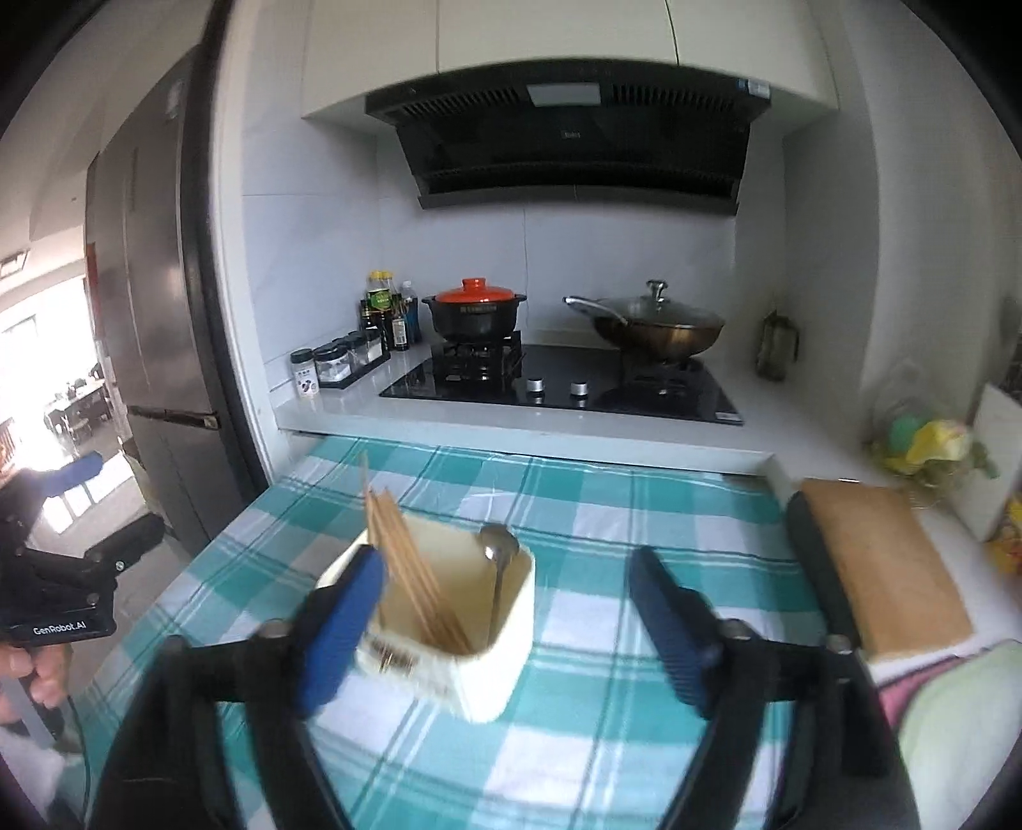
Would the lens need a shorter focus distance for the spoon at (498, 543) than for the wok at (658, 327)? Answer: yes
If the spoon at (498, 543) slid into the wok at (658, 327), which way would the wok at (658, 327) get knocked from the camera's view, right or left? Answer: right
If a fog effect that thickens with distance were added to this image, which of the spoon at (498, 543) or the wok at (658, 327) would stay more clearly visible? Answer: the spoon
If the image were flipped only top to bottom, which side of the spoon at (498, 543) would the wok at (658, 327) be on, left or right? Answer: right
